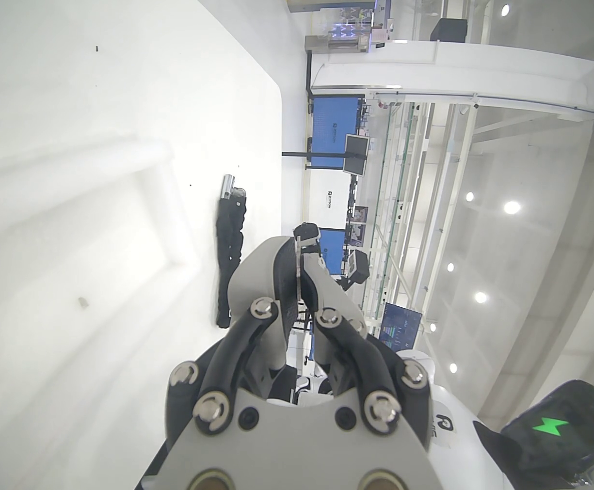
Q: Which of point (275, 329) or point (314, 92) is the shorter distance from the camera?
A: point (275, 329)
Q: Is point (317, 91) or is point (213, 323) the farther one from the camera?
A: point (317, 91)
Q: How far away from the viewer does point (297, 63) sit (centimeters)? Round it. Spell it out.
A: three hundred forty-six centimetres
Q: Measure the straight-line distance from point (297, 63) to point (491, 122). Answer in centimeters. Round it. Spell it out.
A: three hundred fifty-five centimetres
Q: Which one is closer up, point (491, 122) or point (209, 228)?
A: point (209, 228)
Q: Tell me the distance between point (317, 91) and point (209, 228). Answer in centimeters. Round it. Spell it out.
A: four hundred thirty-eight centimetres
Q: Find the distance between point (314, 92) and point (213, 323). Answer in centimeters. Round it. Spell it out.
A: four hundred forty-eight centimetres
